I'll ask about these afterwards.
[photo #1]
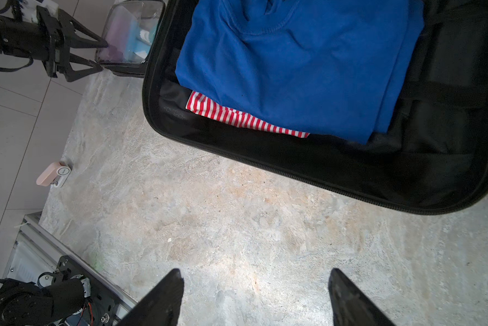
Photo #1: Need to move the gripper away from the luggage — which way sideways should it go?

left

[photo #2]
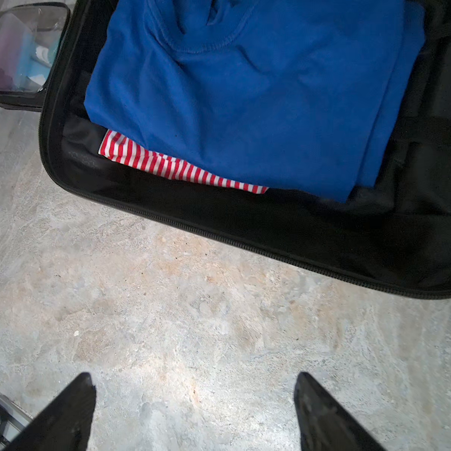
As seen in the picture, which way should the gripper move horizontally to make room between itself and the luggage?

left

